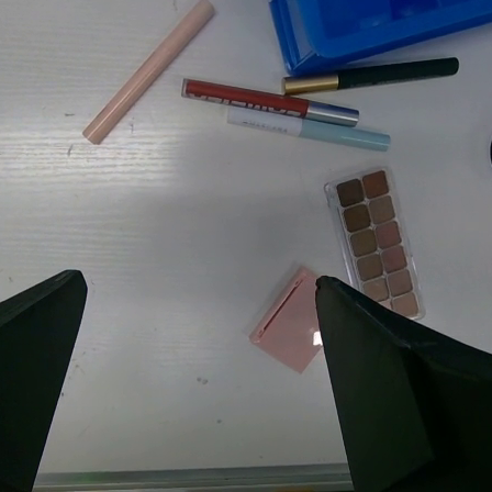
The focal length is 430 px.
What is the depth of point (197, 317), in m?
0.35
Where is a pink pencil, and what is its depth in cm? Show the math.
Location: (201, 13)
Endpoints: (88, 140), (210, 3)
Span in the image = √((210 − 88)² + (140 − 3)²) = 183 px
Actual span ≈ 13.1 cm
Distance from the camera = focal length × actual span / span in the image = 430 × 13.1 / 183 = 30.8 cm
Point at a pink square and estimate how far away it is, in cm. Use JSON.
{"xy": [287, 334], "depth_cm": 34.6}
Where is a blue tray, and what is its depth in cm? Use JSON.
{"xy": [338, 15], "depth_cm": 31.3}
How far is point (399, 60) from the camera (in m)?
0.32
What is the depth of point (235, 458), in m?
0.37
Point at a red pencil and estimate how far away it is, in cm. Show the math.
Location: (294, 107)
Endpoints: (182, 87), (358, 118)
Span in the image = √((358 − 182)² + (118 − 87)²) = 179 px
Actual span ≈ 13.2 cm
Distance from the camera = focal length × actual span / span in the image = 430 × 13.2 / 179 = 31.7 cm
